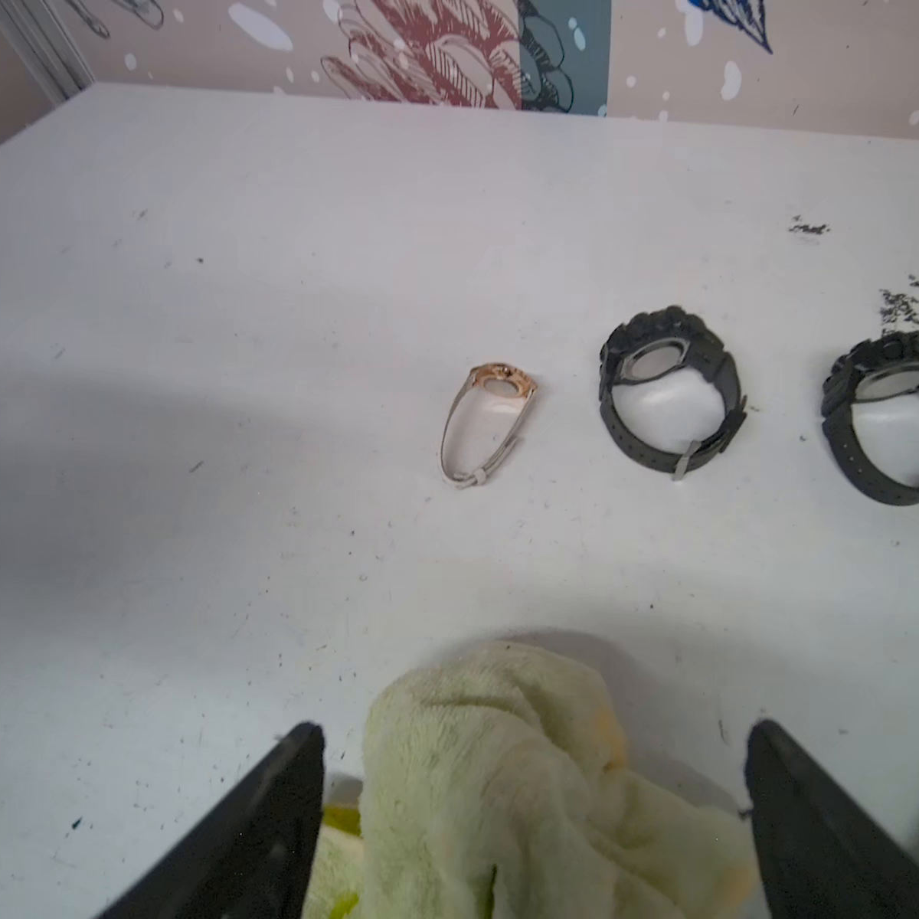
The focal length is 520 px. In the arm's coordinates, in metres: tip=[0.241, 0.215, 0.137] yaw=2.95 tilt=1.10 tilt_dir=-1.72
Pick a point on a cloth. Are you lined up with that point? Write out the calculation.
Cloth: pixel (511, 821)
Where the gripper would land if lowered straight down: (554, 782)
Offset right in the picture ~ -0.011 m
Offset up in the picture ~ -0.008 m
Picture right, in the arm's axes = (cos(yaw), sin(yaw)) = (cos(2.95), sin(2.95)) = (-0.982, 0.190)
Picture up, in the arm's axes = (-sin(yaw), cos(yaw)) = (-0.190, -0.982)
Move = offset right * picture right + offset up * picture up = -0.011 * (-0.982, 0.190) + (-0.008) * (-0.190, -0.982) = (0.012, 0.006) m
New position = tip + move = (0.241, 0.215) + (0.012, 0.006) = (0.253, 0.221) m
Length of the move = sqrt(0.012**2 + 0.006**2) = 0.013 m
Lined up (within 0.02 m)? 0.013 < 0.02, so yes
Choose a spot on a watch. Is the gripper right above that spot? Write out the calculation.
Watch: pixel (910, 361)
Where the gripper would land if lowered straight down: (554, 782)
Offset right in the picture ~ 0.174 m
Offset up in the picture ~ 0.169 m
Picture right, in the arm's axes = (cos(yaw), sin(yaw)) = (cos(2.95), sin(2.95)) = (-0.982, 0.190)
Picture up, in the arm's axes = (-sin(yaw), cos(yaw)) = (-0.190, -0.982)
Move = offset right * picture right + offset up * picture up = 0.174 * (-0.982, 0.190) + 0.169 * (-0.190, -0.982) = (-0.203, -0.133) m
New position = tip + move = (0.241, 0.215) + (-0.203, -0.133) = (0.038, 0.082) m
Length of the move = sqrt((-0.203)**2 + (-0.133)**2) = 0.243 m
Lined up (within 0.02 m)? 0.243 >= 0.02, so no
